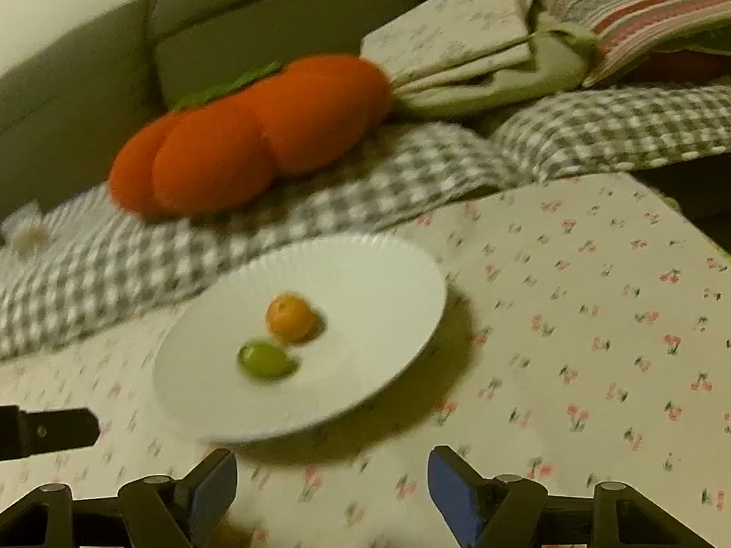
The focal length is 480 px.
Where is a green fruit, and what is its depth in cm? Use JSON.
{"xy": [264, 359], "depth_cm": 32.8}
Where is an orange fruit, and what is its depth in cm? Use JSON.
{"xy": [292, 317], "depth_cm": 34.2}
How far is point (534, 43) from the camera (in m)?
0.47
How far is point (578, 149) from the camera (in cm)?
40.9
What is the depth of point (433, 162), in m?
0.46
